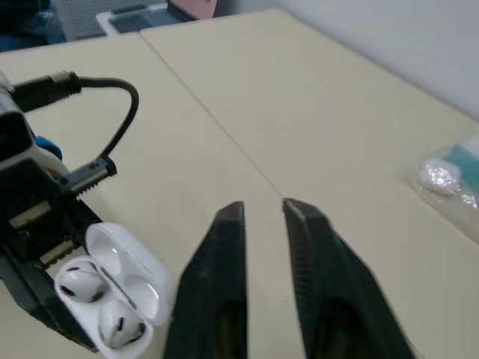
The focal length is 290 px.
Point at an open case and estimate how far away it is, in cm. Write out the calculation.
Position in the image: (112, 291)
Endpoints: (80, 256), (155, 331)
Apparent size = sqrt((155 - 80)^2 + (331 - 256)^2) = 106 px
Physical size ≈ 5.0 cm
Distance from the camera = focal length * physical size / apparent size = 290 * 5.0 / 106 = 13.7 cm
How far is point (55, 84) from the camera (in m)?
0.150
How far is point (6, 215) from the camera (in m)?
0.147
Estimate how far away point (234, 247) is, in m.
0.068
